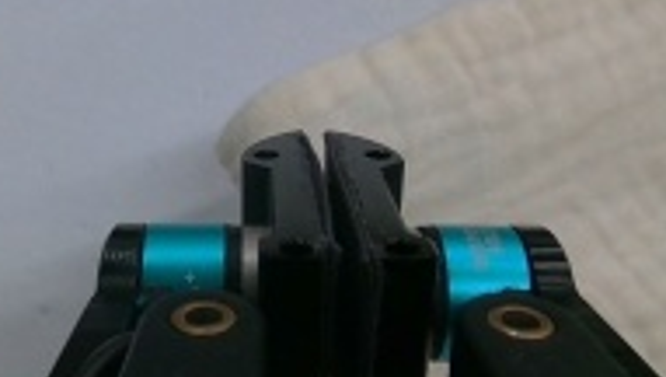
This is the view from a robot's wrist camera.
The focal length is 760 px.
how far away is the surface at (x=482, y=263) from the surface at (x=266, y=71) 8.8 cm.
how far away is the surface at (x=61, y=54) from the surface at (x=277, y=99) 4.6 cm.
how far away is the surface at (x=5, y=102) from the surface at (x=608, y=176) 12.3 cm.
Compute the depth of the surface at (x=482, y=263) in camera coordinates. 8.5 cm.
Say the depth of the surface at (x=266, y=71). 16.1 cm.
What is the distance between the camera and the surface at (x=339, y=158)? 10.3 cm.
